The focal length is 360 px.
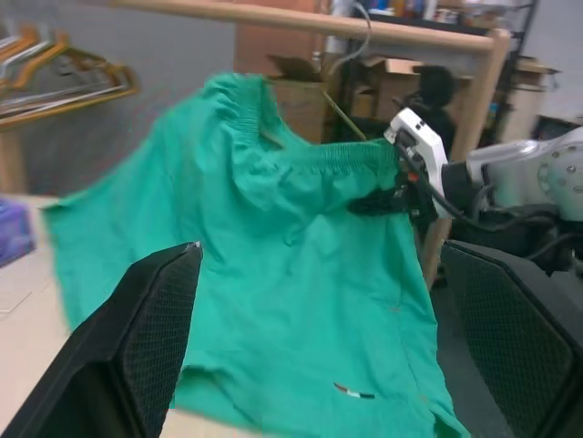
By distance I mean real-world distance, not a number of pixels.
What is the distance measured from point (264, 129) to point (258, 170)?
5.0cm

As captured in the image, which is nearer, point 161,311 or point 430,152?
point 161,311

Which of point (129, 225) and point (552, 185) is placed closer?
point (552, 185)

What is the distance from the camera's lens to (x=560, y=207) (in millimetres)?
297

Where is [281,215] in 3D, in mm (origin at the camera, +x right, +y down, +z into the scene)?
(-8, -7, 411)

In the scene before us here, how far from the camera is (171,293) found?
8.0cm

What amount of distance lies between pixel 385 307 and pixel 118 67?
61.4cm

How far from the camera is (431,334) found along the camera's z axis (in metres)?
0.345

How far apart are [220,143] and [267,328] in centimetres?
20.2

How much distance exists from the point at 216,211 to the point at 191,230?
3.8cm

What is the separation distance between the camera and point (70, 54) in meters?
0.572

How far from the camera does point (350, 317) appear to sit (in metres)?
0.353

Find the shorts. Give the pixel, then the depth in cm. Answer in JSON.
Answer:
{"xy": [301, 275], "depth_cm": 38.8}

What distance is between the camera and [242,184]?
0.396m

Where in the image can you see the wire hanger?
(345, 115)

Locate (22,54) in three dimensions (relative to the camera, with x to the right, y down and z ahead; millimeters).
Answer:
(-369, -234, 497)

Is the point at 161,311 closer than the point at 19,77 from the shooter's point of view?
Yes

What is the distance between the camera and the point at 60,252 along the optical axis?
40.7 cm

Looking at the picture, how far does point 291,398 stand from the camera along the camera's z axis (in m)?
0.274
